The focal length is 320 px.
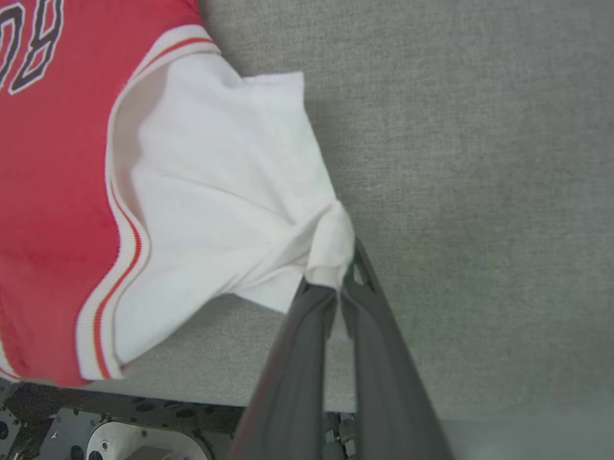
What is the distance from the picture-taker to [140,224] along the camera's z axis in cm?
14.3

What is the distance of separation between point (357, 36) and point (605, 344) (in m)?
0.17

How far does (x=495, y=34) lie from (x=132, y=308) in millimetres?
196

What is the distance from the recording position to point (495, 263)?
123 millimetres

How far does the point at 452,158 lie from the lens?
0.12 metres

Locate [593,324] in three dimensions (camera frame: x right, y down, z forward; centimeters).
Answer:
(11.7, 3.9, 11.5)

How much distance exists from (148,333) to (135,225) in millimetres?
48

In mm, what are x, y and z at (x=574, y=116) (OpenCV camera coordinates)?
(109, -47, 115)

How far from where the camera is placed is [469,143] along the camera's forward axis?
12.4cm

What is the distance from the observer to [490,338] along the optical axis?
12.4cm

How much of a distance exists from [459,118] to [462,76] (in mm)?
18

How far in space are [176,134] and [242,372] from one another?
0.365 feet

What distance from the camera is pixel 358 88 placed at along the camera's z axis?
0.439ft

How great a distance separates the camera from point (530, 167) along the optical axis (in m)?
0.12

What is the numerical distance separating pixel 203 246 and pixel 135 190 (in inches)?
1.66

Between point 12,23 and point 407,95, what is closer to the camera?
point 407,95

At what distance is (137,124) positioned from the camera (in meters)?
0.14

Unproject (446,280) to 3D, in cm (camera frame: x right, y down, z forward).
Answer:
(5.9, 2.1, 12.7)

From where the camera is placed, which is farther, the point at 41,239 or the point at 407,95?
the point at 41,239

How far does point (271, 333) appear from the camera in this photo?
145mm
